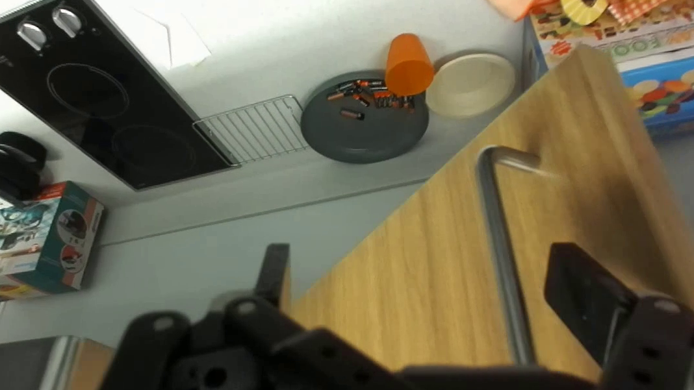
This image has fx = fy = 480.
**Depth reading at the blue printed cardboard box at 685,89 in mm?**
685 millimeters

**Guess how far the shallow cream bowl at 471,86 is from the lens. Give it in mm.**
906 millimeters

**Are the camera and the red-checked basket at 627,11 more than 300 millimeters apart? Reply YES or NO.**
YES

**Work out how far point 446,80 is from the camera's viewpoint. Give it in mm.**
893 millimeters

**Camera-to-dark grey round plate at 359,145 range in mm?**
1012 millimeters

